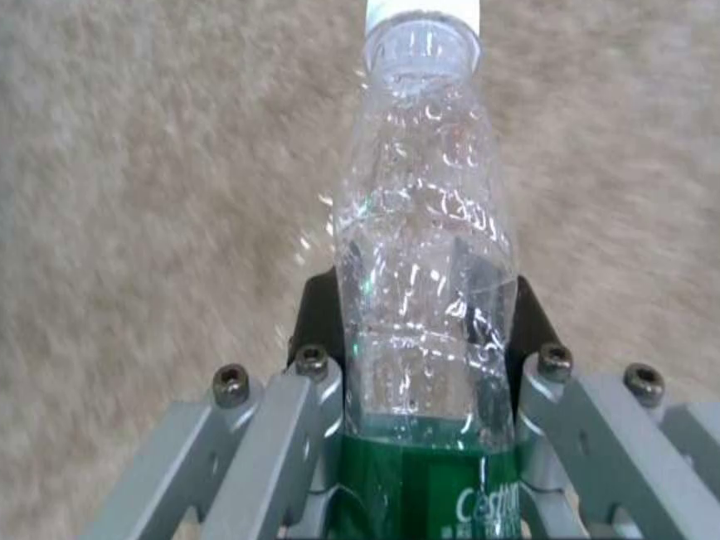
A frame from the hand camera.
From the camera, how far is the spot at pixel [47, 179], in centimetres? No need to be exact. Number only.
21

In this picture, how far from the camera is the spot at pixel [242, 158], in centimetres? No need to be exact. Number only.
21

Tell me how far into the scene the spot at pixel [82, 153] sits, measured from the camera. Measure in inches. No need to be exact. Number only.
8

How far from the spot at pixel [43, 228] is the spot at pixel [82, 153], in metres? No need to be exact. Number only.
0.03

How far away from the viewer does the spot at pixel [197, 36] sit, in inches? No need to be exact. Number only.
9

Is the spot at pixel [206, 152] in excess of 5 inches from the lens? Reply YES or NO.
YES

